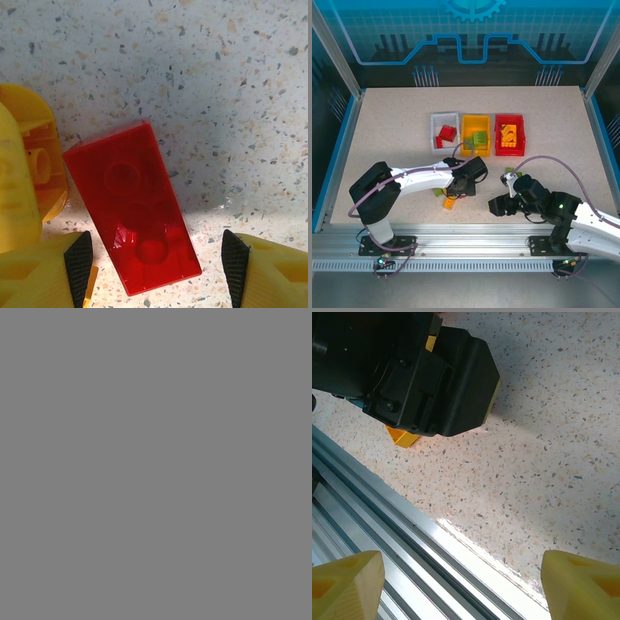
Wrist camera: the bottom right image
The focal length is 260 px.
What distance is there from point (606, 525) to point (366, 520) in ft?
0.785

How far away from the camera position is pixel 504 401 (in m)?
0.234

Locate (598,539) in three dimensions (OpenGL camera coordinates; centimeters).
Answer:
(9.3, -5.1, -17.9)

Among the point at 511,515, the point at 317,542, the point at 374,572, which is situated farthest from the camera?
the point at 317,542

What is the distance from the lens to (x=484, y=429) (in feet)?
0.781

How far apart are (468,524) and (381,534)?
0.349 feet

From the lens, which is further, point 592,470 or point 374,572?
point 592,470

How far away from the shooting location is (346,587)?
0.064 m

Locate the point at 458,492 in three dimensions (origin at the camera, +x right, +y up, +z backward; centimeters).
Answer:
(-0.7, -2.5, -23.8)

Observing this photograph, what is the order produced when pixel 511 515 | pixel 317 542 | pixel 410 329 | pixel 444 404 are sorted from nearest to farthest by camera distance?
pixel 410 329
pixel 444 404
pixel 511 515
pixel 317 542

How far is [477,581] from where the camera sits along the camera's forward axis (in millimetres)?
213

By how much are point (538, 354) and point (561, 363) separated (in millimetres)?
23

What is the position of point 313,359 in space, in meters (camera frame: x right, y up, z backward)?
(-0.067, 0.047, -0.109)

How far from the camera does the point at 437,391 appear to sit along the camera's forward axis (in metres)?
0.140

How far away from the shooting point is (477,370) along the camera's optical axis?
0.498 feet

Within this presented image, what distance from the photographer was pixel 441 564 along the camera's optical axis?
0.232 metres

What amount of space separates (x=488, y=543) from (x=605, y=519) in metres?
0.091

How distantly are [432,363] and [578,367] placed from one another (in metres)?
0.136

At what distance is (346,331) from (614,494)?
0.622 ft

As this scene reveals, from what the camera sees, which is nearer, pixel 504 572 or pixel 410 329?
pixel 410 329

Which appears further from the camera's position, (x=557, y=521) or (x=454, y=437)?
(x=454, y=437)

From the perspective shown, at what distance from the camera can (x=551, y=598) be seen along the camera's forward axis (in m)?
0.085

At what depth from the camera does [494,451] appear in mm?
229
